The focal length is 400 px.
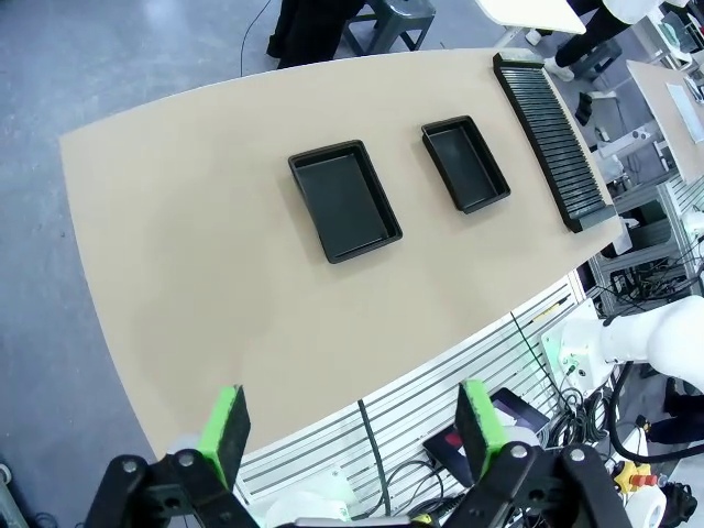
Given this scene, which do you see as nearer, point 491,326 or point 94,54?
point 491,326

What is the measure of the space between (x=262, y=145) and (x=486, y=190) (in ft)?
1.49

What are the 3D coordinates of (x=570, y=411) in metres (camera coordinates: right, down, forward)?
(0.571, 0.373, 0.886)

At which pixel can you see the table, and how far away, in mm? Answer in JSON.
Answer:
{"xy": [199, 252], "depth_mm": 571}

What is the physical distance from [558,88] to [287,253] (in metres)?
2.82

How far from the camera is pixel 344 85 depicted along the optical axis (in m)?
0.72

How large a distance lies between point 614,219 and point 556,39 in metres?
2.65

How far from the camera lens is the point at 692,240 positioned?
135.6cm

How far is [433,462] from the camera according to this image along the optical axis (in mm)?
766

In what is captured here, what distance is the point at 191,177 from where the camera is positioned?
588 mm

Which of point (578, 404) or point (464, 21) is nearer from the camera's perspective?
point (578, 404)

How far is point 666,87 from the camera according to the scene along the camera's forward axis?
1.38 metres

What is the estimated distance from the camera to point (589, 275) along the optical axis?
198.5cm

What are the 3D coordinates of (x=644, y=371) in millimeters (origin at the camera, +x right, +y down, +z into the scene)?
(2104, 734, 2250)

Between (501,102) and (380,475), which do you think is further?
(501,102)

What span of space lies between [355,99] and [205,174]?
0.32m

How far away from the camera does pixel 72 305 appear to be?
120.9cm

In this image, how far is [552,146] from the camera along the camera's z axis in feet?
2.80
